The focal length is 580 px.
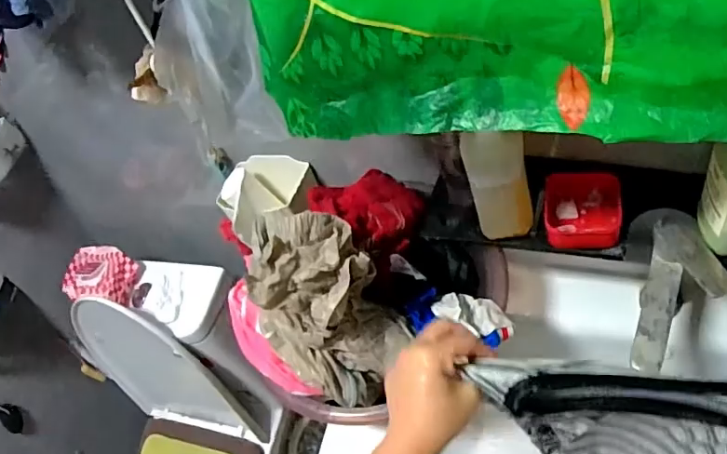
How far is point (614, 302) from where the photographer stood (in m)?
0.746

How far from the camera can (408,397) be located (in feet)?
1.404

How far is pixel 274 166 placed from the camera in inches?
34.23

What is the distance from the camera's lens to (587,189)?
2.150ft

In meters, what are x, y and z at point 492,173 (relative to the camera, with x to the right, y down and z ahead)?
(0.133, -0.057, 0.592)

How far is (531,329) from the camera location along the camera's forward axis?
0.777 meters

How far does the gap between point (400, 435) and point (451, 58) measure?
28.3 cm

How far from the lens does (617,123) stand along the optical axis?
39.4 cm

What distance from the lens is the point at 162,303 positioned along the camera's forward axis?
42.45 inches

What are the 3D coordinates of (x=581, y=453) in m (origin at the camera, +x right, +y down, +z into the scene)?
(0.241, 0.259, 0.580)

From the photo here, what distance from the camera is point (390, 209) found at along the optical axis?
69.3cm

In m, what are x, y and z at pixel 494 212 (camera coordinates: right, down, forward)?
(0.142, -0.016, 0.615)

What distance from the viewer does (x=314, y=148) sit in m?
0.934
